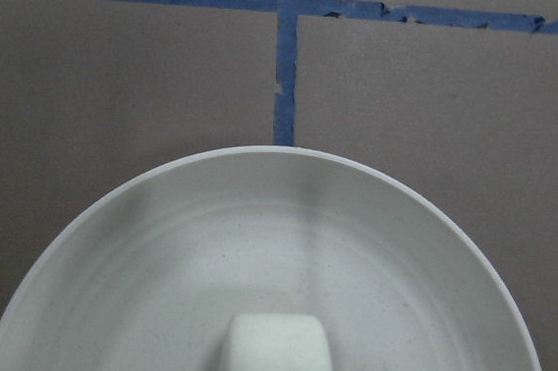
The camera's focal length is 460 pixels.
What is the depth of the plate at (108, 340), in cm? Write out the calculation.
True span ≈ 17.6 cm
Edge pixels: (20, 287), (505, 287)
Apparent span = 505 - 20 = 485 px
Depth = focal length × true span / apparent span = 460 × 17.6 / 485 = 16.7 cm
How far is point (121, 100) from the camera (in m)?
0.207
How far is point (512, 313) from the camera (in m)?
0.169
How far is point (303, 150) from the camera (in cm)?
17.8
